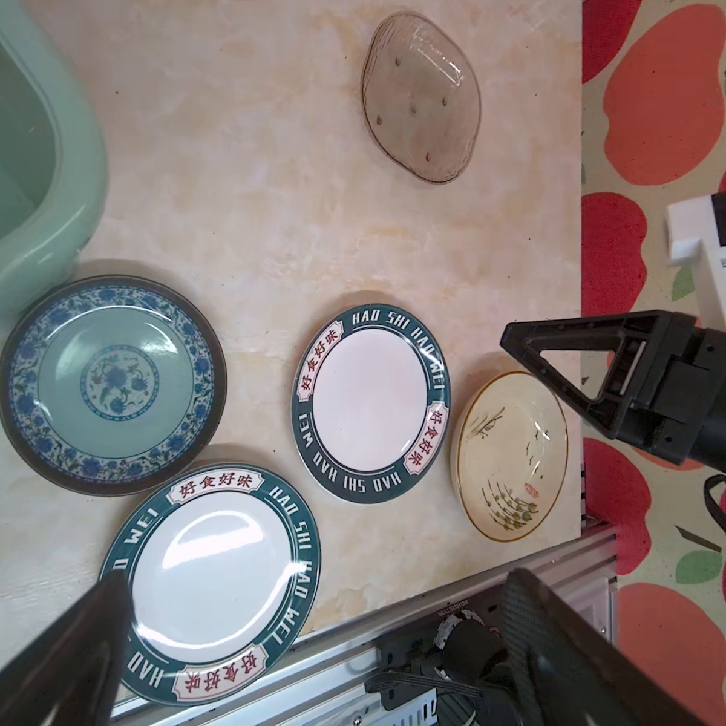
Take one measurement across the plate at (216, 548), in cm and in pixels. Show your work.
Physical size ~ 18.0 cm
Edges: (193, 471), (237, 690)
Size in the image = sqrt((237 - 193)**2 + (690 - 471)**2) = 223 px
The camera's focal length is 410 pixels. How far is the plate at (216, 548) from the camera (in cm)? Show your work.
Distance from the camera = focal length * physical size / size in the image = 410 * 18.0 / 223 = 33.1 cm
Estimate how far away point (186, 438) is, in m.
0.33
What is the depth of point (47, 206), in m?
0.13
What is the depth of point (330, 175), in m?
0.39
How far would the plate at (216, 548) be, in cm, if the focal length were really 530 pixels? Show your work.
Distance from the camera = focal length * physical size / size in the image = 530 * 18.0 / 223 = 42.8 cm
